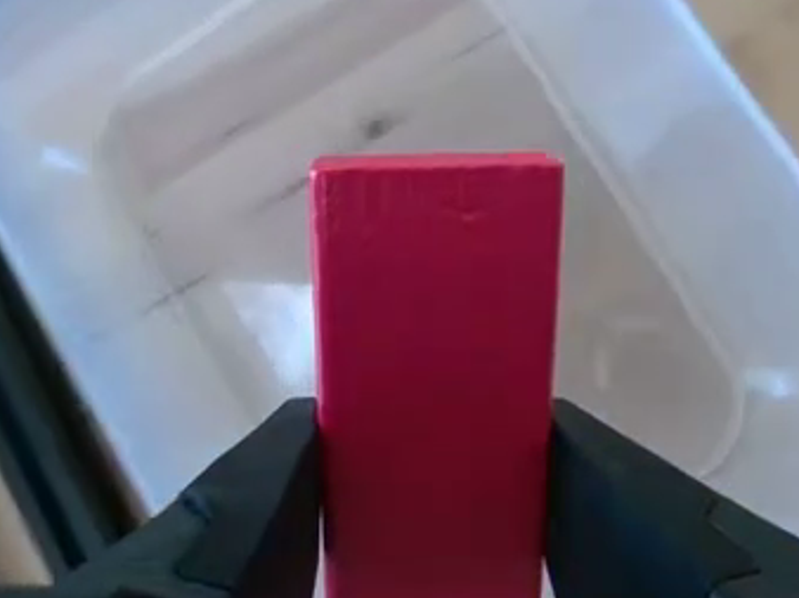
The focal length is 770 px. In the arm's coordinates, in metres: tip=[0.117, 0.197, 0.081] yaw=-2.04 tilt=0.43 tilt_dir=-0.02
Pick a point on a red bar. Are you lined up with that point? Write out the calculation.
Red bar: pixel (440, 381)
Going straight down, the gripper lands at: (432, 440)
Gap right in the image ≈ 0.003 m
Gap up in the image ≈ 0.009 m
Image right, in the arm's axes = (cos(yaw), sin(yaw)) = (cos(-2.04), sin(-2.04)) = (-0.452, -0.892)
Image up, in the arm's axes = (-sin(yaw), cos(yaw)) = (0.892, -0.452)
Move = gap right * image right + gap up * image up = 0.003 * (-0.452, -0.892) + 0.009 * (0.892, -0.452) = (0.007, -0.007) m
Goal = tip + move = (0.117, 0.197) + (0.007, -0.007) = (0.124, 0.190) m
Distance to move = sqrt(0.007^2 + (-0.007)^2) = 0.010 m
Lined up (within 0.02 m)? 0.010 < 0.02, so yes
